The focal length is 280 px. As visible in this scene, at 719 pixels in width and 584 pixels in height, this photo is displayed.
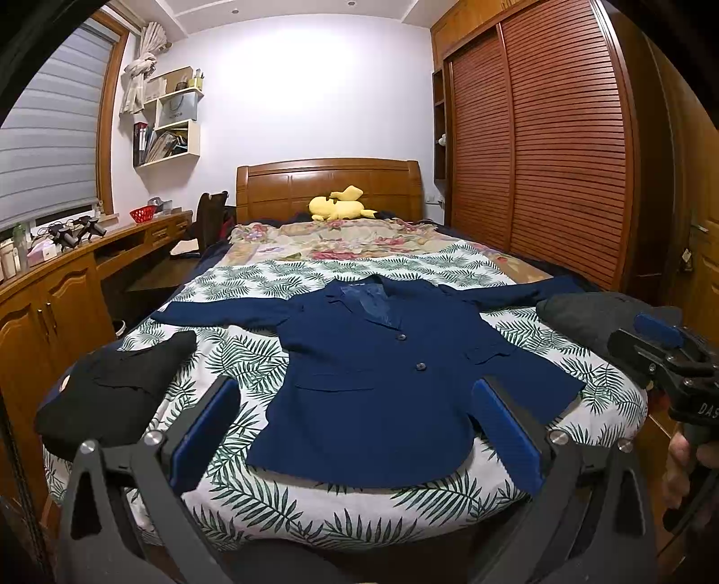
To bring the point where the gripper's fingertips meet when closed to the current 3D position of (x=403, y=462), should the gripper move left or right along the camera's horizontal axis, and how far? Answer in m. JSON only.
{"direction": "right", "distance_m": 0.054}

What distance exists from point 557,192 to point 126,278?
7.114 feet

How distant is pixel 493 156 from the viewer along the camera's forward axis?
4.111 feet

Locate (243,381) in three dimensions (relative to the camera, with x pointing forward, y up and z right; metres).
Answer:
(0.447, -0.146, -0.202)

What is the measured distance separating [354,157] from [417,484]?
2211 mm

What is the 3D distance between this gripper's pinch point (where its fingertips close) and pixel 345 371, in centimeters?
34.0

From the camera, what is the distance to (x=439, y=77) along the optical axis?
1694 millimetres

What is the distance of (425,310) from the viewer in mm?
687

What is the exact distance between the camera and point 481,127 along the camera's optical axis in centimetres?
128.9

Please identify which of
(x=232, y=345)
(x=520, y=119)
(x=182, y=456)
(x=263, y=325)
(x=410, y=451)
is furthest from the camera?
(x=520, y=119)

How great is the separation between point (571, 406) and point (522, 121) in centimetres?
127.9

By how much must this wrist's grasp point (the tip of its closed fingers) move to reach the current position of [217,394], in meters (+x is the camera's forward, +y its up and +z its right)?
(-0.038, -0.002, -0.054)

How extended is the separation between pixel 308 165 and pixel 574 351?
2039 millimetres

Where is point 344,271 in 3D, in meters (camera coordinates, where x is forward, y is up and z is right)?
(1.024, 0.105, -0.045)

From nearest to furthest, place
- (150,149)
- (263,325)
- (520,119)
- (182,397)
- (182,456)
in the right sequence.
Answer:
(182,456) → (182,397) → (263,325) → (520,119) → (150,149)

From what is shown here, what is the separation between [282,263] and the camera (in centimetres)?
112.3

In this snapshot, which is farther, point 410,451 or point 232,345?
point 232,345

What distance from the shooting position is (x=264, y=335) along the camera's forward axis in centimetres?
58.6

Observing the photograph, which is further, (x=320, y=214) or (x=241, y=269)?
(x=320, y=214)

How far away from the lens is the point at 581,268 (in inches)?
31.51

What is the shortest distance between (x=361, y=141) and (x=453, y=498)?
2282 millimetres

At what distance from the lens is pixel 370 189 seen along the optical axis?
79.01 inches

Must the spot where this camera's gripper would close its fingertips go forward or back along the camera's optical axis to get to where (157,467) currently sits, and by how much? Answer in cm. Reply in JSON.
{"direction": "back", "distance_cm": 7.9}

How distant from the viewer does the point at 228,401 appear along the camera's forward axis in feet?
0.32

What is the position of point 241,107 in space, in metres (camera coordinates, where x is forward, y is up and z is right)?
(1.669, 1.535, -0.925)

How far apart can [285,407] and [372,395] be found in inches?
5.34

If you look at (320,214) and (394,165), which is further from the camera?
(394,165)
